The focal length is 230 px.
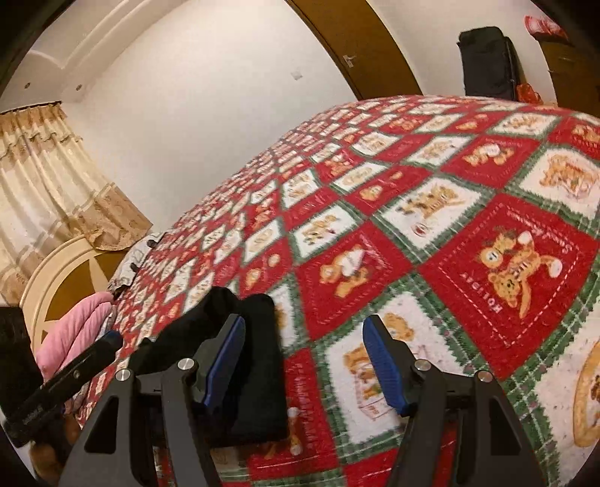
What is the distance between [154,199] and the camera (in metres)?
2.036

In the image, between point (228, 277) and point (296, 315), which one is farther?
point (228, 277)

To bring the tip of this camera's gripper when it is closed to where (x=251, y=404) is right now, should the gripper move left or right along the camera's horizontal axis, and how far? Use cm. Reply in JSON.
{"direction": "left", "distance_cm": 3.8}

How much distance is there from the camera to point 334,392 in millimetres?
128

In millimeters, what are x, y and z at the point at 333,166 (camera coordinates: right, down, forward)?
(66, -194, 459)

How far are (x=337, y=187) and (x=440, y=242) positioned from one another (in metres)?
0.244

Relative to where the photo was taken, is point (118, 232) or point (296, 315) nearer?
point (296, 315)

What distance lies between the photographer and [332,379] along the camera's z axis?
0.136m

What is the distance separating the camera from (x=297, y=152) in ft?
2.420

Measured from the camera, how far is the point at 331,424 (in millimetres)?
113

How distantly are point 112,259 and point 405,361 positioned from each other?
1.824 metres

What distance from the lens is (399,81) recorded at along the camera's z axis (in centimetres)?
190.5

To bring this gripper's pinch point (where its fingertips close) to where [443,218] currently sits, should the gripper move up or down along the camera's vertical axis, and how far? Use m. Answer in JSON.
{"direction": "up", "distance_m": 0.067}

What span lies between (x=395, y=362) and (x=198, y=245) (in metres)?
0.656

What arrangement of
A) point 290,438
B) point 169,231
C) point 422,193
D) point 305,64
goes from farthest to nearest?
1. point 305,64
2. point 169,231
3. point 422,193
4. point 290,438

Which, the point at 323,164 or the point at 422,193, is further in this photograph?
the point at 323,164

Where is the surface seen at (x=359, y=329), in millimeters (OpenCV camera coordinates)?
(39, 49, 147)

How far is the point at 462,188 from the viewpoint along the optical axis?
159mm

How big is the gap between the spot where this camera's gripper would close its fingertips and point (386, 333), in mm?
51

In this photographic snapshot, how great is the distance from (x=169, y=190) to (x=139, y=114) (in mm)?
963

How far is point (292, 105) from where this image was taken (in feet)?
6.422

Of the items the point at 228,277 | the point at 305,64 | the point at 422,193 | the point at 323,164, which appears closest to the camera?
the point at 422,193

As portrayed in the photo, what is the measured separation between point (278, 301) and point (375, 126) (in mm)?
519

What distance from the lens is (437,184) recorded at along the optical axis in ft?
0.614

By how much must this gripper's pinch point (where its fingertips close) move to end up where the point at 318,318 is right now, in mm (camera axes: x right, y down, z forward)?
(12, 13, 54)

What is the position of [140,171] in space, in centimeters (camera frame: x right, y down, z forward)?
(-173.8, -92.9, 188.8)

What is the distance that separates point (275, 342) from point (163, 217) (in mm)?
2419
